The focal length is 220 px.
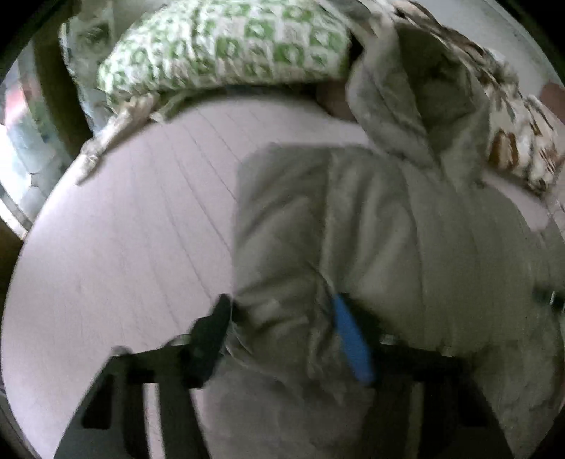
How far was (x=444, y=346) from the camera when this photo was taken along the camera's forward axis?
108 mm

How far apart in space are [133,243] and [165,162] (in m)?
0.127

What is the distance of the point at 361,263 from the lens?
0.140 m

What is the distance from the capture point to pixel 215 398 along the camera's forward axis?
105 millimetres

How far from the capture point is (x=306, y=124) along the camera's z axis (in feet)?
1.000

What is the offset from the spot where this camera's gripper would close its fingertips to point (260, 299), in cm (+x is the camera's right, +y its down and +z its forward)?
(-1.2, 0.0, -0.7)

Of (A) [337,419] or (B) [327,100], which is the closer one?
(A) [337,419]

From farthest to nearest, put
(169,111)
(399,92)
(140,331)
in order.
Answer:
(169,111) > (399,92) > (140,331)

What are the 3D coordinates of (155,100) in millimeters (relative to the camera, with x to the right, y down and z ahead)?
(-236, -263, 292)

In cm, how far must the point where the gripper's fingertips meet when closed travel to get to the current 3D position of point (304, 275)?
2.0

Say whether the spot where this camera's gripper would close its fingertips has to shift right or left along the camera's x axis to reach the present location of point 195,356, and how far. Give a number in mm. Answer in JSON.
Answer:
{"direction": "left", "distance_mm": 32}

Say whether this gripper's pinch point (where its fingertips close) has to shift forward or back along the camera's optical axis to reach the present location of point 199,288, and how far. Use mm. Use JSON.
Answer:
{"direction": "forward", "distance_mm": 26}

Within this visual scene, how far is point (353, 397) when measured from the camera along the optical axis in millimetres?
94

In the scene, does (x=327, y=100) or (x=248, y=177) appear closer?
(x=248, y=177)

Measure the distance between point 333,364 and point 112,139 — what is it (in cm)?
45.0

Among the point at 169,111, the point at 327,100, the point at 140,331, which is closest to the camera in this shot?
the point at 140,331

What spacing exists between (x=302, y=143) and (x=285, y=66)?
136mm

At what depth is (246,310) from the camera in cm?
12.1

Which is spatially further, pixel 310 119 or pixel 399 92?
pixel 310 119

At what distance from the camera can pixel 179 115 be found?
12.35 inches

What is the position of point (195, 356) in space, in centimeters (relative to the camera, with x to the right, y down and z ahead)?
(-3.3, 4.4, 6.9)

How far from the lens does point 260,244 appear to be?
0.140 m

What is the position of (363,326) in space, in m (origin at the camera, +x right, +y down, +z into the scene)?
(0.037, 0.038, 0.087)

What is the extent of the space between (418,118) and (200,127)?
0.312 meters

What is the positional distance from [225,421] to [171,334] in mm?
74

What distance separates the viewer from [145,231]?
0.184 meters

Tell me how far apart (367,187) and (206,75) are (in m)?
0.321
